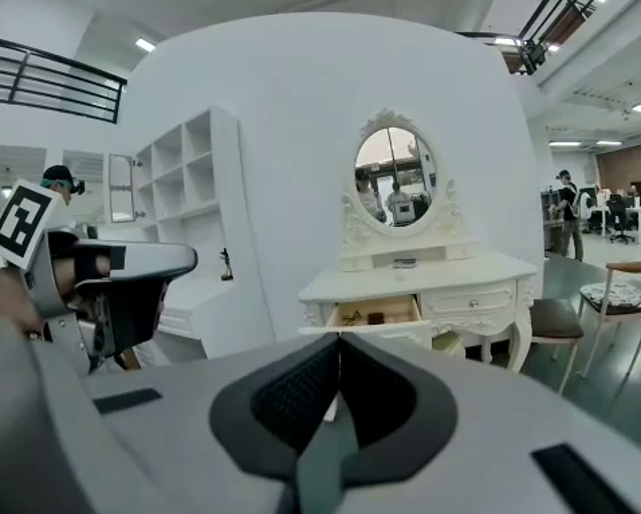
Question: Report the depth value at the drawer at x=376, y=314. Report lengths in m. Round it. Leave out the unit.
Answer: 0.79

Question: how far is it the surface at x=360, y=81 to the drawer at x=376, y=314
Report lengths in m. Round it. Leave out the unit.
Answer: 1.26

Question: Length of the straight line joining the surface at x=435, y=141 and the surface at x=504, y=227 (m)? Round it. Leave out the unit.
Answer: 0.62

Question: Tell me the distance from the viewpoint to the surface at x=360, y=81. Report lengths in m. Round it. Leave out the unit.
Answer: 0.91

